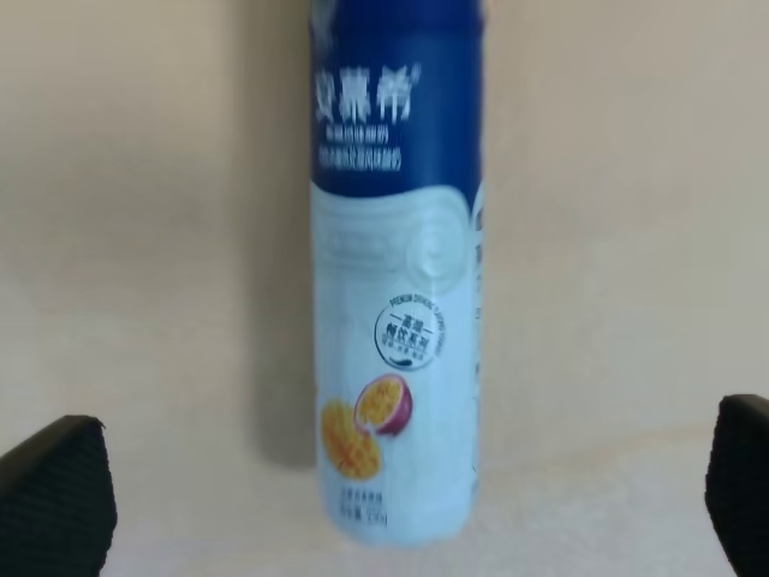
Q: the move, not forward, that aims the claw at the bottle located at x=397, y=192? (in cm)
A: Go 0.1 centimeters left and 2.4 centimeters up.
